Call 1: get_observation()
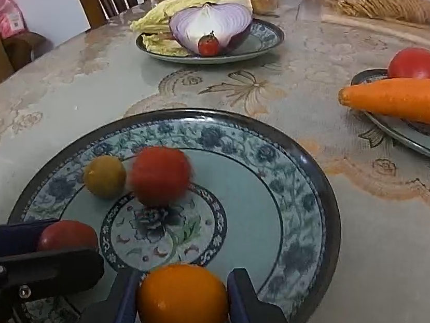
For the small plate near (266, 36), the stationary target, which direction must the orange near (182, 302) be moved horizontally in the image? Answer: right
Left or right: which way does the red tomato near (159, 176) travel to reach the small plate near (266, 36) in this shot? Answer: right
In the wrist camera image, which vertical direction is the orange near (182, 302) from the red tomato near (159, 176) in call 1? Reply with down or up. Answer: down
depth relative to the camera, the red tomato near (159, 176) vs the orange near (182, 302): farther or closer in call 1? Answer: farther
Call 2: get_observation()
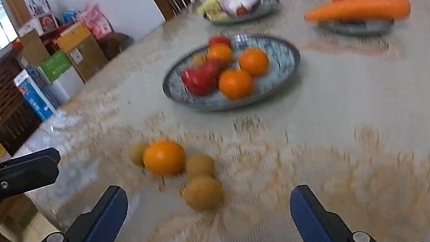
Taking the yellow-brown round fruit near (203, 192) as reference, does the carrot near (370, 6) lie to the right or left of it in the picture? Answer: right
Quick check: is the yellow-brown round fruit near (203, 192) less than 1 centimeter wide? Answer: no
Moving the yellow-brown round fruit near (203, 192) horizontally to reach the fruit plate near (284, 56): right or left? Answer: right
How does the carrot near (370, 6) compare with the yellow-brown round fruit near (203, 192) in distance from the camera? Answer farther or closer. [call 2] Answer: farther
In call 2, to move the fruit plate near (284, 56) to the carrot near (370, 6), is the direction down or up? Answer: up
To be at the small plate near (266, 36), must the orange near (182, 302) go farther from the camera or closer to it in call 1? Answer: farther
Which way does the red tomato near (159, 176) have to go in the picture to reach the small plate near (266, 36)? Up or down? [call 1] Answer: up
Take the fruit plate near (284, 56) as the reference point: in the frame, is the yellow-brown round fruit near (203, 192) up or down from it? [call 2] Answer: down
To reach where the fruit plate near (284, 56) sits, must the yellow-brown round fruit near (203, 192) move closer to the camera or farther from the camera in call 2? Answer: farther
